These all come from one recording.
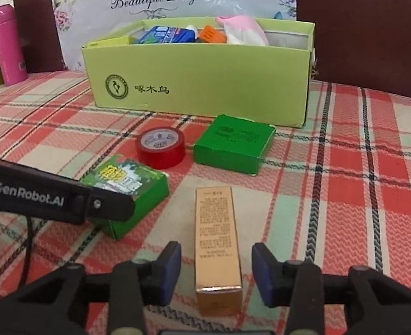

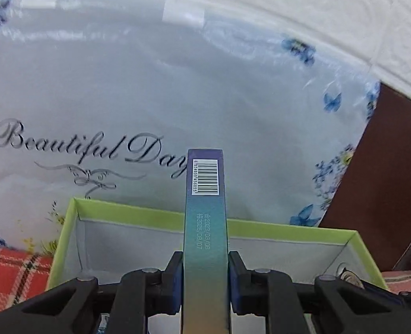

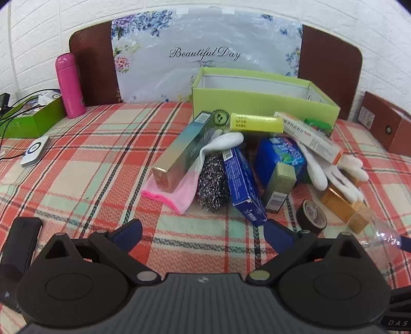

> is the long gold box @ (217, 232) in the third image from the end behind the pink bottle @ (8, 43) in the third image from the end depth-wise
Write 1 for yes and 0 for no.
0
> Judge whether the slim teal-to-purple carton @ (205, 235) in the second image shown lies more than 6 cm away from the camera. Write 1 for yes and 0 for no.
1
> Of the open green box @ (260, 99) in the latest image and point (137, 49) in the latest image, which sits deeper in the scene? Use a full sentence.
Of the pair the open green box @ (260, 99) in the latest image and point (137, 49) in the latest image, the one farther out is point (137, 49) in the latest image.
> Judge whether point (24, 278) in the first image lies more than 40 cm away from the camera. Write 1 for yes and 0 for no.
0
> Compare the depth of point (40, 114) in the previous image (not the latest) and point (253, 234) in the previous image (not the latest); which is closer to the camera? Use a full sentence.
Looking at point (40, 114) in the previous image (not the latest) and point (253, 234) in the previous image (not the latest), the camera sits closer to point (40, 114) in the previous image (not the latest).
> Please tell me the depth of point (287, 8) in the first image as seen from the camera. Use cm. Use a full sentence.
Point (287, 8) in the first image appears at a camera distance of 39.4 cm.
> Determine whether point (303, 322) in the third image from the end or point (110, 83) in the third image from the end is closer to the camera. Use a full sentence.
Between point (303, 322) in the third image from the end and point (110, 83) in the third image from the end, the one that comes first in depth is point (303, 322) in the third image from the end.
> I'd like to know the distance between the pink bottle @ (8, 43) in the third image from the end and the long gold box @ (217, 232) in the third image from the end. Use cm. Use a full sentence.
The distance from the pink bottle @ (8, 43) in the third image from the end to the long gold box @ (217, 232) in the third image from the end is 68.4 cm.
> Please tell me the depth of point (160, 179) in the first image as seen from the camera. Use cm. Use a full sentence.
Point (160, 179) in the first image lies at roughly 23.0 cm from the camera.
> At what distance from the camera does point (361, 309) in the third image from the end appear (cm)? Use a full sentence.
The camera is separated from point (361, 309) in the third image from the end by 6.3 cm.
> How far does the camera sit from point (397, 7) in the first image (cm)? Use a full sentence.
As far as I can tell, point (397, 7) in the first image is 32.8 cm from the camera.
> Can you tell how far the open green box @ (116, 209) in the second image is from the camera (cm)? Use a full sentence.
The picture puts the open green box @ (116, 209) in the second image at a depth of 22.4 cm.
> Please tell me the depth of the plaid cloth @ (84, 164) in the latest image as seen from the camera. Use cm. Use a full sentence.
The camera sees the plaid cloth @ (84, 164) in the latest image at a depth of 28.4 cm.
